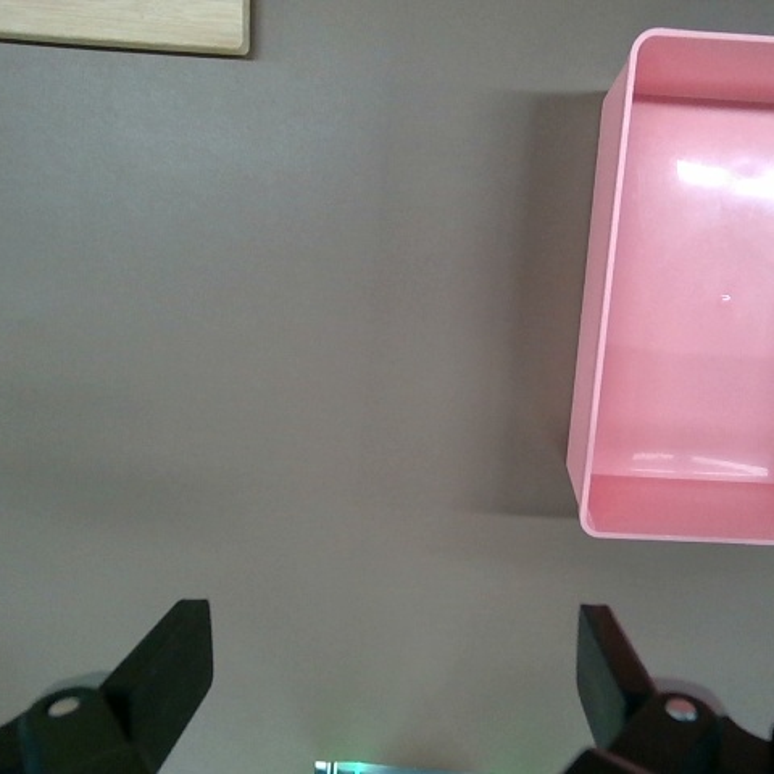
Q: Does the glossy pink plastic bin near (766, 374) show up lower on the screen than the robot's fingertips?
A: No.
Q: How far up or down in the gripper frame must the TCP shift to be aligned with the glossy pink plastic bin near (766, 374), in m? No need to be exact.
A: 0.03m up.
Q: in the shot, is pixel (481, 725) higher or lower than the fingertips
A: Lower.
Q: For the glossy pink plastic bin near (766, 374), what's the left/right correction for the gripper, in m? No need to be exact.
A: 0.28m right.
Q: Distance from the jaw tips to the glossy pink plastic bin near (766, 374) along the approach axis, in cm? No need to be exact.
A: About 35cm.
